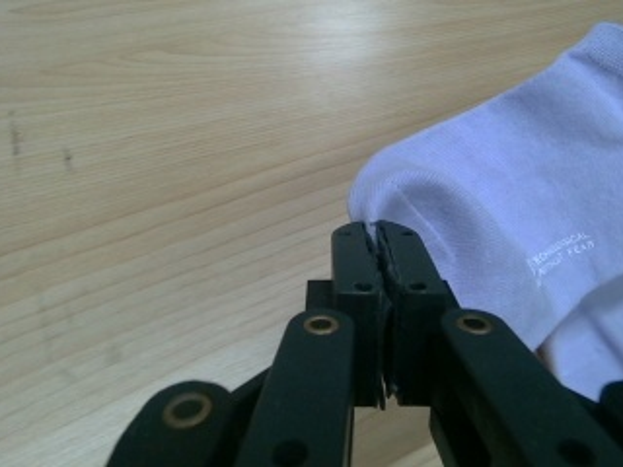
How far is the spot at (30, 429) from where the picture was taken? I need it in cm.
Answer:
The camera is 14.9cm from the spot at (30, 429).
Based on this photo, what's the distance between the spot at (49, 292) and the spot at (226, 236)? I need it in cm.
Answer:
About 7.3cm apart.
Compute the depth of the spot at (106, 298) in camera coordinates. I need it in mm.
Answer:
It's about 174mm away.
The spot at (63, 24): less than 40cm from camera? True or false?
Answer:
true
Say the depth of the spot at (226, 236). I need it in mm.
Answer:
Estimated at 194mm.
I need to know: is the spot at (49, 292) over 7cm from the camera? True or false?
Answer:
true
